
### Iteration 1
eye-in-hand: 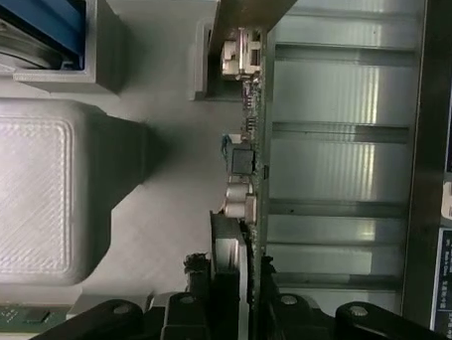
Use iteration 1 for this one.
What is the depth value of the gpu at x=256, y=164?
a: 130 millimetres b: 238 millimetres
a
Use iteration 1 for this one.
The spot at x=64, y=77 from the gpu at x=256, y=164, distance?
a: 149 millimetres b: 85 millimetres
b

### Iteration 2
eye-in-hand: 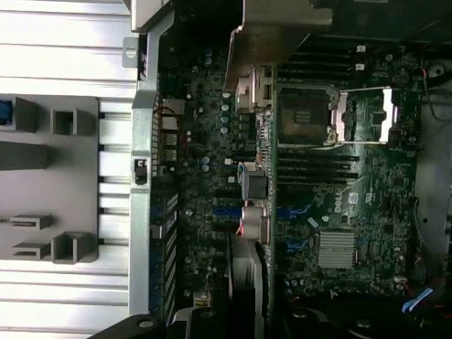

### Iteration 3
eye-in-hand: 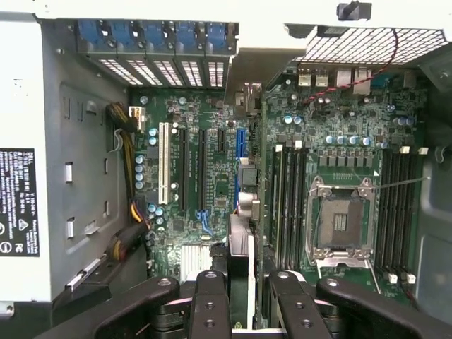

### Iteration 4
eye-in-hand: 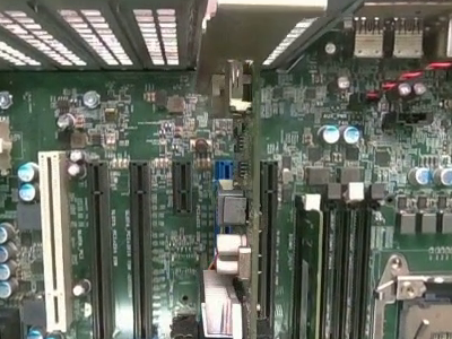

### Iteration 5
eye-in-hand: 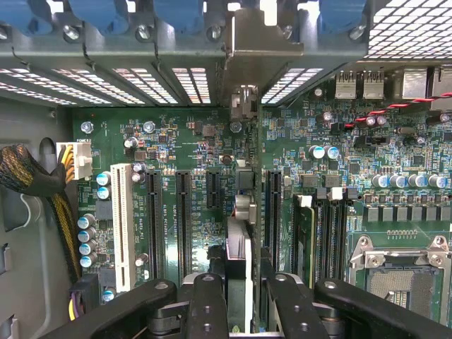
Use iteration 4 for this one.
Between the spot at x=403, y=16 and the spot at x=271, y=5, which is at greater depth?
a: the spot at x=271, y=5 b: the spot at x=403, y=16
b
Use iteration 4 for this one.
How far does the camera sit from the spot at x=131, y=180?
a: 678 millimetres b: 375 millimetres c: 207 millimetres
c
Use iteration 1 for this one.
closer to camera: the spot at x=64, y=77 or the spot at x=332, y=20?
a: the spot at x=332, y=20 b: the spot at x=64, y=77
b
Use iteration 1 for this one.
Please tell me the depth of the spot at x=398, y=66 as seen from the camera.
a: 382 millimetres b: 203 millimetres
b
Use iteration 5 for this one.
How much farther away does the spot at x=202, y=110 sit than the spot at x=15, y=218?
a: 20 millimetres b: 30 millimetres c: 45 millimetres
c
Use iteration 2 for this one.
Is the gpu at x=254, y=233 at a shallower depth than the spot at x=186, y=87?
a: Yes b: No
a
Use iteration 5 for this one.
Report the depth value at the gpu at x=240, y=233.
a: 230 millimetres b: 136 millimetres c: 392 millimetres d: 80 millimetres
b
